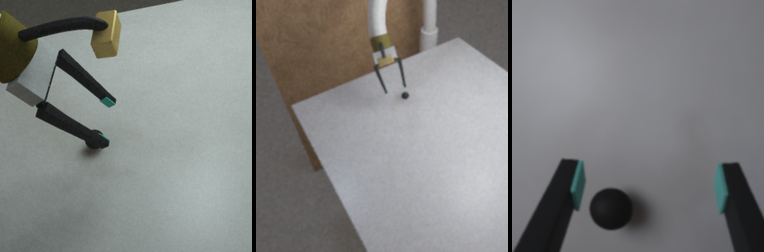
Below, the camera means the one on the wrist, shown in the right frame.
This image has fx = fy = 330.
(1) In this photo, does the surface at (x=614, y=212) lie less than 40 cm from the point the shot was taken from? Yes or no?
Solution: Yes
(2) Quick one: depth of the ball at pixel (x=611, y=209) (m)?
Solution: About 0.228 m
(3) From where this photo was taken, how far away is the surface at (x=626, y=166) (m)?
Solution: About 0.258 m
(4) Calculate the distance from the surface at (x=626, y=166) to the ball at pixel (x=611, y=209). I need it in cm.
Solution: About 4.2 cm
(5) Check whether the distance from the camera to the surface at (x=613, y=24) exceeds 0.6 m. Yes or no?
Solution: No
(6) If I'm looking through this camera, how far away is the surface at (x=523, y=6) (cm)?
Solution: About 28.2 cm
